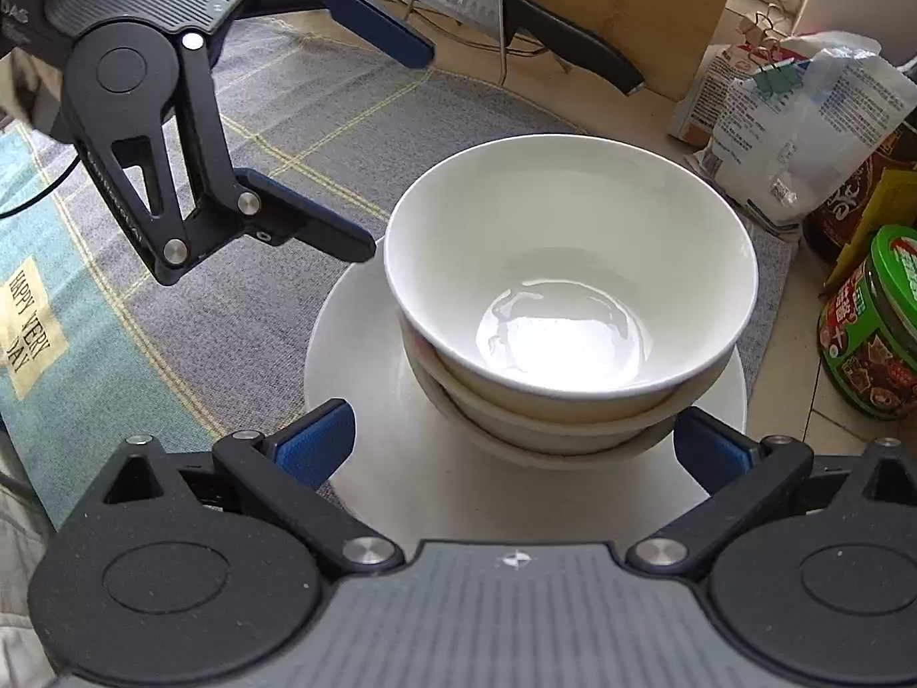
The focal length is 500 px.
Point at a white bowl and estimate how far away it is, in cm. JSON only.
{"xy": [560, 266], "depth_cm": 16.9}
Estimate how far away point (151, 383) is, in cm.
20.7
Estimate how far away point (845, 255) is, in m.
0.275
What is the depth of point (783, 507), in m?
0.072
